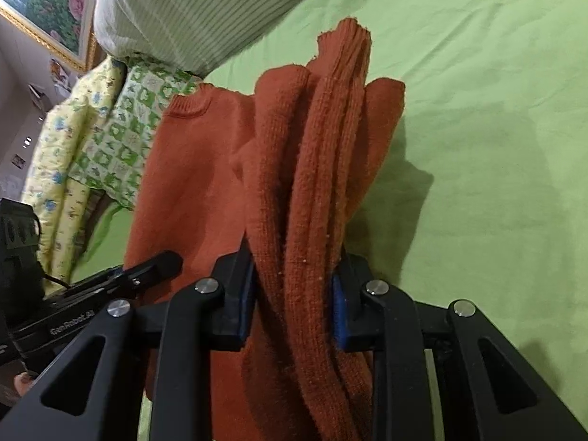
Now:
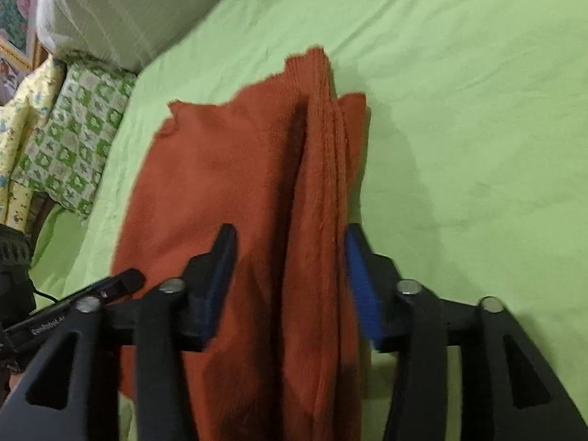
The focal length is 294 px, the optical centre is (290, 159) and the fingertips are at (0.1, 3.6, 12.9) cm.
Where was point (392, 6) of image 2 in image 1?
[471, 21]
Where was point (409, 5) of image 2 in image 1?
[487, 20]
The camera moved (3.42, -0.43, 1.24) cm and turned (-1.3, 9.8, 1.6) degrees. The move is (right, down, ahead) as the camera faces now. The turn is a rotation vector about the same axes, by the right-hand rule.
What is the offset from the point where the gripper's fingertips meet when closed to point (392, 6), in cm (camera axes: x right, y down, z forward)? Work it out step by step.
In image 1: (471, 21)
Lens distortion: too large to triangulate
Estimated depth ≈ 20.0 cm
Right of the camera ≈ 8.0 cm
Down from the camera ≈ -12.1 cm
From the fingertips = (right, down, depth) - fingertips = (8.0, -12.1, 20.0) - (0.1, 3.6, 12.9) = (7.9, -15.7, 7.1) cm
Would the fingertips close on that exact spot? no
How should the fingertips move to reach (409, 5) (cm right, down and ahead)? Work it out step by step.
In image 1: (487, 20)
Lens distortion: too large to triangulate
Estimated depth ≈ 18.8 cm
Right of the camera ≈ 9.1 cm
Down from the camera ≈ -11.8 cm
From the fingertips = (right, down, depth) - fingertips = (9.1, -11.8, 18.8) - (0.1, 3.6, 12.9) = (9.0, -15.4, 5.9) cm
Would the fingertips close on that exact spot? no
